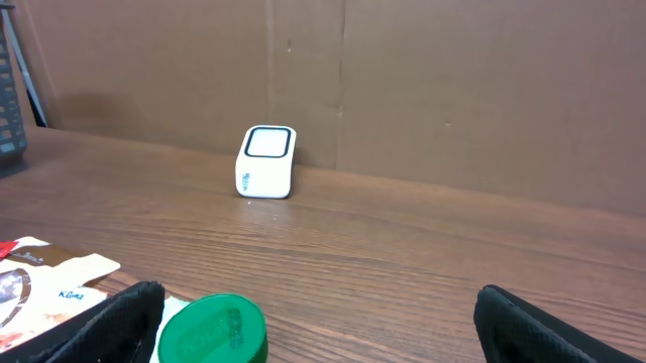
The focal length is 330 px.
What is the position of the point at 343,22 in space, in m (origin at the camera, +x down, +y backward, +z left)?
(-0.265, -0.547, -0.040)

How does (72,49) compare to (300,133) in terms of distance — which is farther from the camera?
(72,49)

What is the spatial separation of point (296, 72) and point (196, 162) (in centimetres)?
27.4

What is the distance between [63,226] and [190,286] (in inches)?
9.49

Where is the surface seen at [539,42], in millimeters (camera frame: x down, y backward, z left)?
(-202, -476, -322)

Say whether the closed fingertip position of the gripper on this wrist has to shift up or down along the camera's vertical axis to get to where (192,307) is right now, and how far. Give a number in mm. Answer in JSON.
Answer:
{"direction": "down", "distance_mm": 52}

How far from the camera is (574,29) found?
0.459 meters

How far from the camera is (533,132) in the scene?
52.4 cm

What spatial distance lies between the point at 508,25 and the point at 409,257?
372 mm

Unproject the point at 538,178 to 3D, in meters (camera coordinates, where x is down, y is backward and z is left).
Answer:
(-0.002, -0.550, -0.370)

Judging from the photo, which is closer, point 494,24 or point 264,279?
point 264,279

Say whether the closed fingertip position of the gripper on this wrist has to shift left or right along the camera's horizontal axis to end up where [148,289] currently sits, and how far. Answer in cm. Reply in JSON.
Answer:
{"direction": "left", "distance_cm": 4.7}

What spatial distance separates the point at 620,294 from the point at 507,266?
114 mm

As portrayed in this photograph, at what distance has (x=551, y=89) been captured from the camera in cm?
49.4

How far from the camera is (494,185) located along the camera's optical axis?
0.577 meters

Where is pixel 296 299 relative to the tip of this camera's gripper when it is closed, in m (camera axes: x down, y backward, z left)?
(0.090, -0.246, 0.025)

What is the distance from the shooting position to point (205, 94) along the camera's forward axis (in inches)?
27.05

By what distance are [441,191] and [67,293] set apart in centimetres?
54.6

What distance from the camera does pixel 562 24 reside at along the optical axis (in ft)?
1.509

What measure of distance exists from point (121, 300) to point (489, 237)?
1.566 feet

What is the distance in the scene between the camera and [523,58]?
0.490m

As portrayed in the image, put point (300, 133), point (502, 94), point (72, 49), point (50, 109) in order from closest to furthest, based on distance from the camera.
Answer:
1. point (502, 94)
2. point (300, 133)
3. point (72, 49)
4. point (50, 109)

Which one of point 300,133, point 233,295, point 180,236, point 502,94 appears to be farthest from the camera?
point 300,133

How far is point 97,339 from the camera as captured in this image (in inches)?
2.72

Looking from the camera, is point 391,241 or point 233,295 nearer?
point 233,295

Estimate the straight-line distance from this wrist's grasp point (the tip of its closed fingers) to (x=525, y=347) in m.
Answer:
0.051

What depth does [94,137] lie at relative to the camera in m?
0.797
